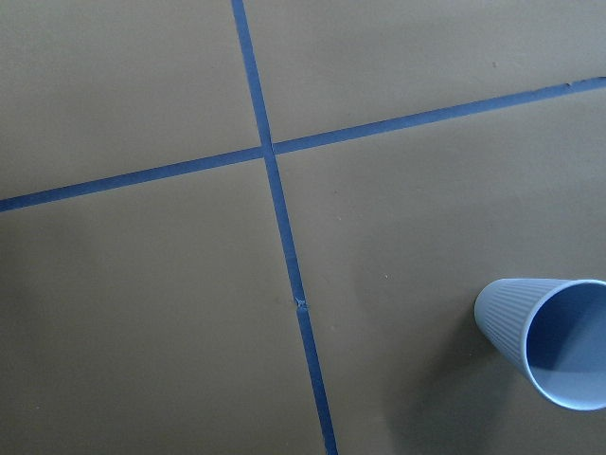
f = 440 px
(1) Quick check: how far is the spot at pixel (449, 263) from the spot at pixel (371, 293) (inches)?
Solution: Looks like 2.8 inches.
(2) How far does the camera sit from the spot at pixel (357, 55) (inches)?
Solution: It's about 14.8 inches away.
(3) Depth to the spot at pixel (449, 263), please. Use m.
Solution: It's 0.380 metres away.
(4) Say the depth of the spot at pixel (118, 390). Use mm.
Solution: Roughly 372 millimetres.
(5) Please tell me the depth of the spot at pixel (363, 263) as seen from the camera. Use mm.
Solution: About 378 millimetres from the camera.
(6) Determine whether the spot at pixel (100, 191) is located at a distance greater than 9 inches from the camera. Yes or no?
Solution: yes
